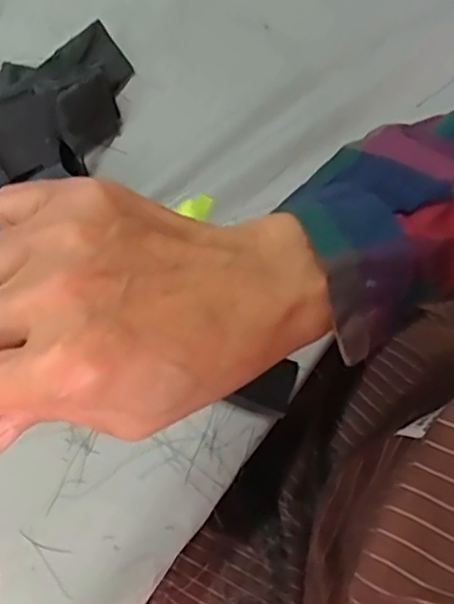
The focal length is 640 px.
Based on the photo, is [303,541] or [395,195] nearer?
[395,195]

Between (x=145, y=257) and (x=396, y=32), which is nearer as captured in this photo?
(x=145, y=257)

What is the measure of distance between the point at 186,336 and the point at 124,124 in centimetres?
34.7

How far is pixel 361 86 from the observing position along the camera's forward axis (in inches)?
21.82

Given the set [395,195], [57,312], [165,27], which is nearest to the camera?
[57,312]

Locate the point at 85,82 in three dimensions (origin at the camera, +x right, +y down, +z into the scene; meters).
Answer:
(-0.103, -0.156, 0.467)

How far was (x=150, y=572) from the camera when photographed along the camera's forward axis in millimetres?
413

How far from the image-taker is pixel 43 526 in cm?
41.4

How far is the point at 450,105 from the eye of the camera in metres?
0.564

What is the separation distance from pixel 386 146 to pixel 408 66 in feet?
1.042

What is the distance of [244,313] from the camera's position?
0.706ft

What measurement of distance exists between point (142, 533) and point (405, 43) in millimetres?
446

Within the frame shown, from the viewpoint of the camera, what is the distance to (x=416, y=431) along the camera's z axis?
43.5 cm

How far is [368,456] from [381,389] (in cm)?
9.3

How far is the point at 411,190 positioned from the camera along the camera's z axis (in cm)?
25.6

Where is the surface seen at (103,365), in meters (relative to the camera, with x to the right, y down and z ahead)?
(-0.037, 0.019, 0.189)

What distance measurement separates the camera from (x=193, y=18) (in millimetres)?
534

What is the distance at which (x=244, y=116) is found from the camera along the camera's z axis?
534mm

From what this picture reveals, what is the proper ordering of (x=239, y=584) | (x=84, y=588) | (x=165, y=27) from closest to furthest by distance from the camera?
(x=84, y=588)
(x=239, y=584)
(x=165, y=27)

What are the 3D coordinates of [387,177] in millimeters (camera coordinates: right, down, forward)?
(63, -48, 264)

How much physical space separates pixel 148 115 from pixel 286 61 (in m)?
0.122

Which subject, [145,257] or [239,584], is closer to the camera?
[145,257]
